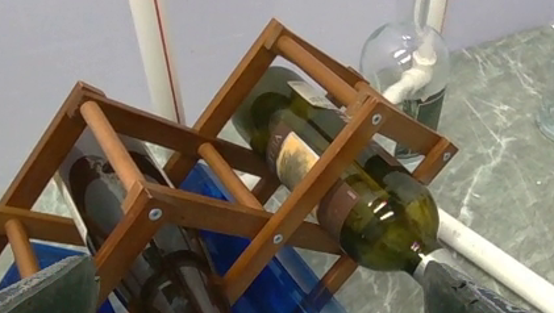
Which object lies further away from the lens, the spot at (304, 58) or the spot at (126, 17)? the spot at (126, 17)
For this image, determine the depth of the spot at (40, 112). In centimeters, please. ~63.7cm
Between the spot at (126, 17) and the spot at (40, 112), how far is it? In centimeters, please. ~14.4cm
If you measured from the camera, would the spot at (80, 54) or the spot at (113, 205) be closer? the spot at (113, 205)
